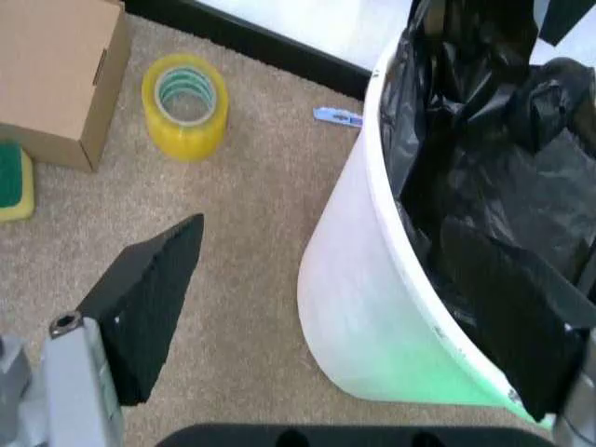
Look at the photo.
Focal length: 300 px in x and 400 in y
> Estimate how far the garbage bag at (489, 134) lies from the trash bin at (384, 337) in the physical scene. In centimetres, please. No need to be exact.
19 centimetres
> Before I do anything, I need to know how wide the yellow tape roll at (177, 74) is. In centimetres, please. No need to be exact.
12 centimetres
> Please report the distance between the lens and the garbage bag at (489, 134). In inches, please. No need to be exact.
12 inches
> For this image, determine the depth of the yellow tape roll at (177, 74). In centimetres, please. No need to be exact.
46 centimetres
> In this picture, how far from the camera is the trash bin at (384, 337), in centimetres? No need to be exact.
24 centimetres
